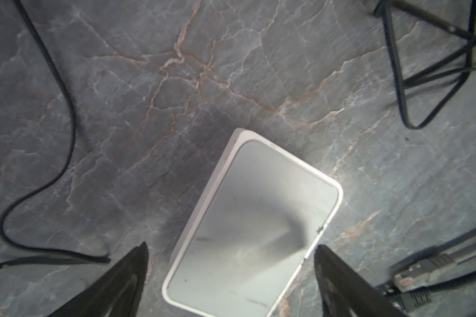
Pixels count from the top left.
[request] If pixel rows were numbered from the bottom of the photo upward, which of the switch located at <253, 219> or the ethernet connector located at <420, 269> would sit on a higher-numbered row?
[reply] the switch
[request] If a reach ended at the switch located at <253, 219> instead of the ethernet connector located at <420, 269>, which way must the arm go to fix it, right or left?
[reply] right
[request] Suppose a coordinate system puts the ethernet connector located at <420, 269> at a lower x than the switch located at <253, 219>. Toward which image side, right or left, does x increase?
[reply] left
